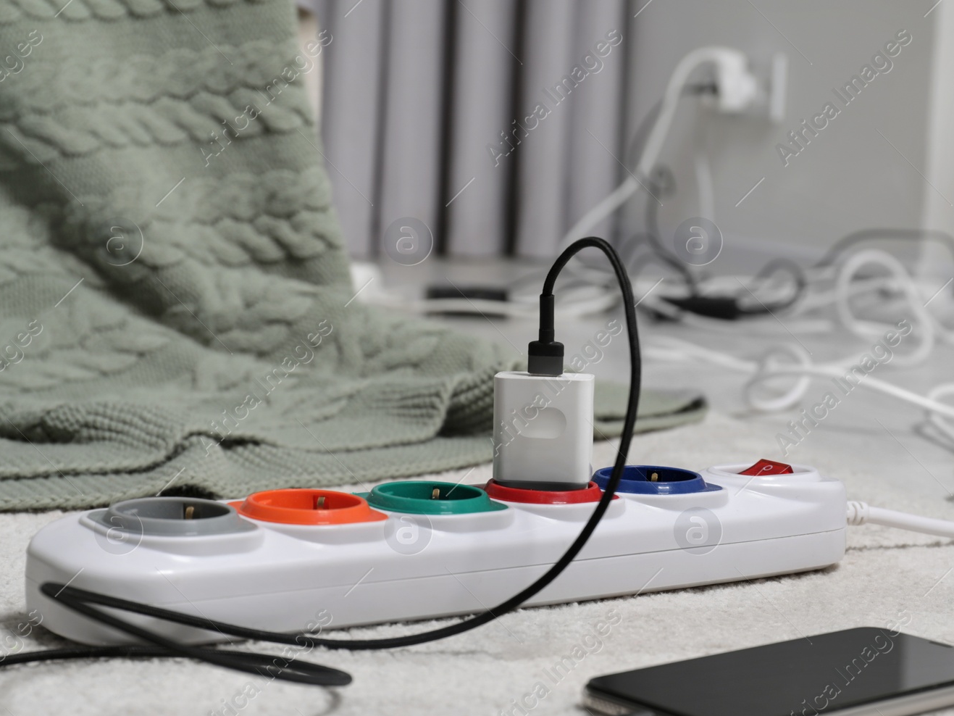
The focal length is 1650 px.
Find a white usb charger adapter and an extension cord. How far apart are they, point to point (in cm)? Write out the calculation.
White usb charger adapter: pixel (543, 430), depth ≈ 65.4 cm
Extension cord: pixel (426, 551), depth ≈ 62.3 cm
Difference in the image plane ≈ 6.3 cm
Depth difference = 65.4 - 62.3 = 3.1 cm
Total distance = √(difference in the image plane² + depth difference²) = √(6.3² + 3.1²) = 7.0 cm
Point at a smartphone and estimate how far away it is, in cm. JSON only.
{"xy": [802, 688], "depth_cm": 55.8}
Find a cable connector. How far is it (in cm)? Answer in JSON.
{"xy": [545, 342], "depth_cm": 64.9}
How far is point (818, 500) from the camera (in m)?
0.71
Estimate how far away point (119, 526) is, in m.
0.60
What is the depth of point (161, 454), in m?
0.82
